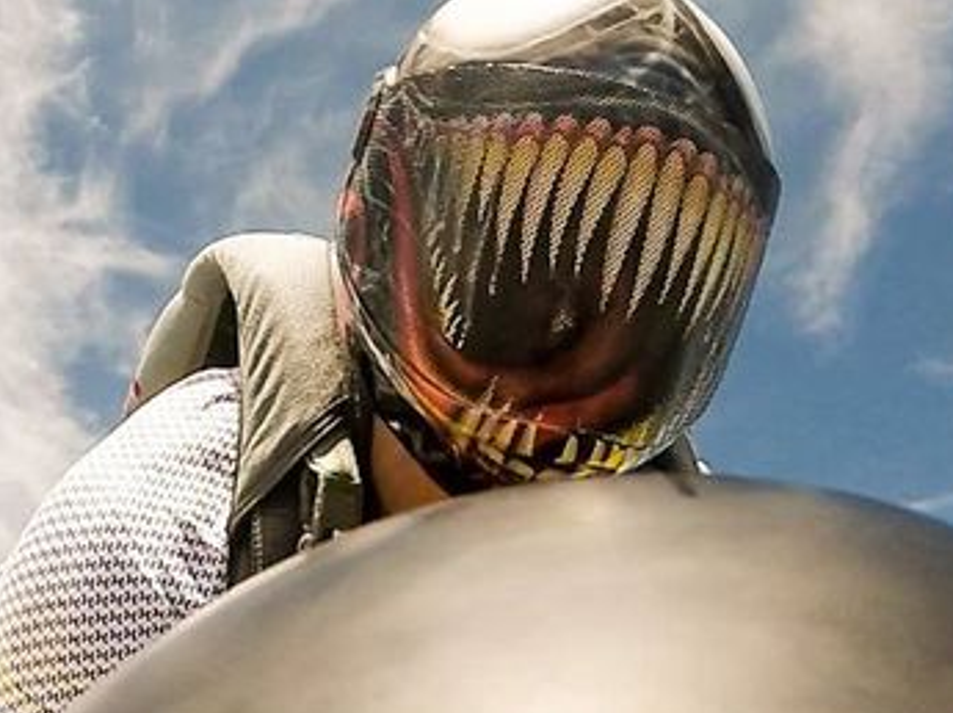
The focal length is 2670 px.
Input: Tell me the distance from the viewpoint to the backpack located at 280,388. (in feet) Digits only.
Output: 5.1
